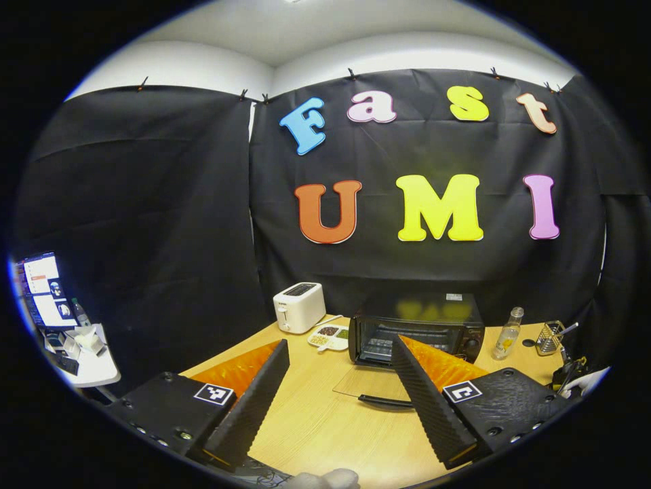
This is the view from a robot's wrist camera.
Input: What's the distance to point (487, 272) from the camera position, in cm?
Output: Looks like 62.8 centimeters.
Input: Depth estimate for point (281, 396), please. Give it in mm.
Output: Maybe 394 millimeters.
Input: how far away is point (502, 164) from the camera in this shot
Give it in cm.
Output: Maybe 57.8 centimeters.
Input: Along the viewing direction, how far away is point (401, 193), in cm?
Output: Estimated at 77.3 centimeters.
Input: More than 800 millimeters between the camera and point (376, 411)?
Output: No
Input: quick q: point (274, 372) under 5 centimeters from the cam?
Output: No
